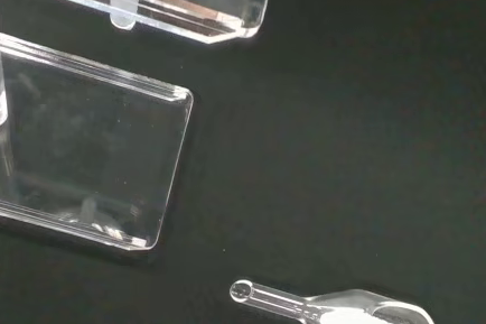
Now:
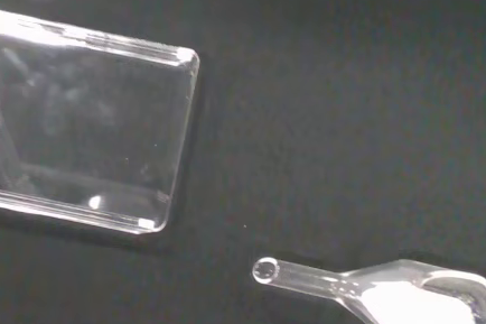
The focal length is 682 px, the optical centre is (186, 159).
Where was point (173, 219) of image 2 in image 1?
[162, 239]
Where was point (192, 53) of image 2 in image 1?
[186, 92]
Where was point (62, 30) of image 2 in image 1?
[73, 62]
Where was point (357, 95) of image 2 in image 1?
[327, 141]
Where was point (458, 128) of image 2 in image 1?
[409, 176]
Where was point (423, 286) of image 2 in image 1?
[374, 313]
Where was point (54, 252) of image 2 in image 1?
[55, 262]
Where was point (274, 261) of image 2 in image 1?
[250, 283]
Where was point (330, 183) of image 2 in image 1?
[300, 217]
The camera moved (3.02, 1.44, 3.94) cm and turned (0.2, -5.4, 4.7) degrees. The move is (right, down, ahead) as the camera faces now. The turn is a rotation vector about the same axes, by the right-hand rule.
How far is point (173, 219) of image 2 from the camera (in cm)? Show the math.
Match in image 1: (162, 239)
Lens distortion: small
With the camera's turn undone = (162, 239) rotated by (-0.2, 5.4, -4.7) degrees = (233, 241)
Parallax in x = 233 − 173 = 60 px
Pixels from centre = 233 − 186 = 47 px
Depth = (focal length × move right − pixels from centre × move ahead) / parallax = (682 × 3.02 − 47 × 3.94) / 60 = (2059.64 − 185.18) / 60 = 1874.46 / 60 = 31.2 cm
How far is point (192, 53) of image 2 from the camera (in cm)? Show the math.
Match in image 1: (186, 92)
Lens distortion: small
With the camera's turn undone = (186, 92) rotated by (-0.2, 5.4, -4.7) degrees = (245, 92)
Parallax in x = 245 − 192 = 53 px
Pixels from centre = 245 − 186 = 59 px
Depth = (focal length × move right − pixels from centre × move ahead) / parallax = (682 × 3.02 − 59 × 3.94) / 53 = (2059.64 − 232.46) / 53 = 1827.18 / 53 = 34.5 cm
